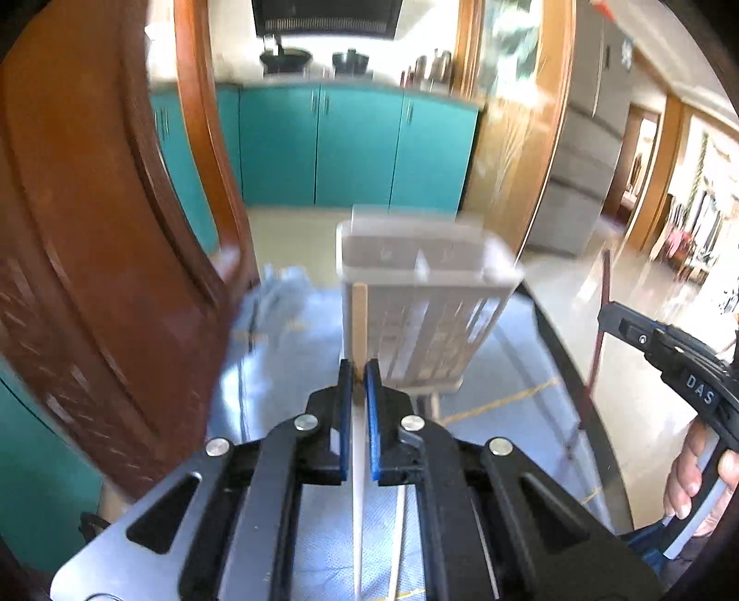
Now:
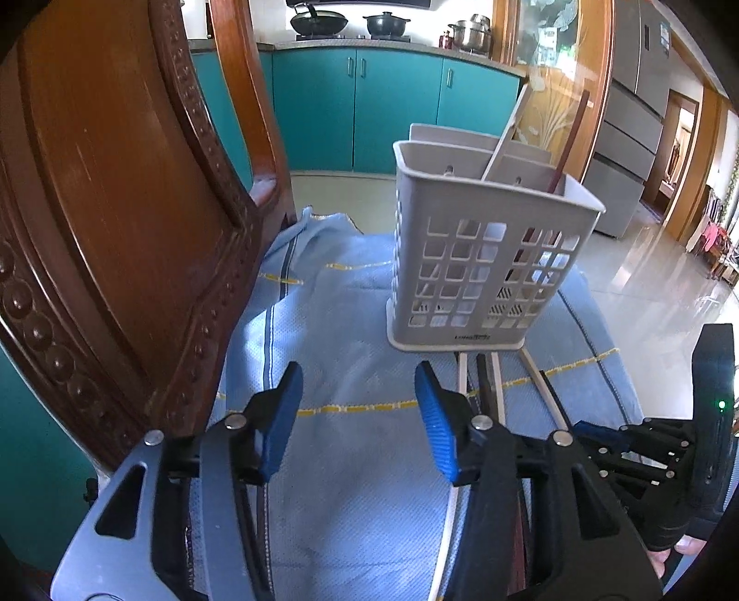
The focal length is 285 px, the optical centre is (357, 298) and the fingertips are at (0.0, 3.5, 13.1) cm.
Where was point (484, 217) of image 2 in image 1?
[408, 300]
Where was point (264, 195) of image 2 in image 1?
[229, 267]
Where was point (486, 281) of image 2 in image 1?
[415, 345]
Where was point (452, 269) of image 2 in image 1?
[385, 339]
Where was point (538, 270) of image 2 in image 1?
[462, 331]
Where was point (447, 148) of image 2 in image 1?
[382, 237]
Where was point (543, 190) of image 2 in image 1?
[464, 268]
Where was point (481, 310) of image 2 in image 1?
[415, 365]
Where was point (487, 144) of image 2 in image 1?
[415, 228]
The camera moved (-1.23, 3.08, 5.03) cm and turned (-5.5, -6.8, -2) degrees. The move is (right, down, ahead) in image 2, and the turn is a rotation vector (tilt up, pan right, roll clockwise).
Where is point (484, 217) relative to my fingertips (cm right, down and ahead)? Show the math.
Same point in image 1: (408, 300)
Lens distortion: too large to triangulate
Depth by eye ≈ 14.4 cm
Right of the camera ≈ 7.2 cm
Down from the camera ≈ -4.5 cm
From the fingertips = (right, down, depth) - fingertips = (7.2, -4.5, 14.4) - (0.0, 3.5, 13.1) = (7.2, -8.0, 1.3) cm
Would the fingertips close on that exact spot? no
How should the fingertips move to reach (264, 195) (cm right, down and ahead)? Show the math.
Same point in image 1: (229, 267)
Lens distortion: too large to triangulate
Depth by eye ≈ 24.0 cm
Right of the camera ≈ -8.5 cm
Down from the camera ≈ -9.4 cm
From the fingertips = (right, down, depth) - fingertips = (-8.5, -9.4, 24.0) - (0.0, 3.5, 13.1) = (-8.5, -12.9, 10.9) cm
Would the fingertips close on that exact spot? no
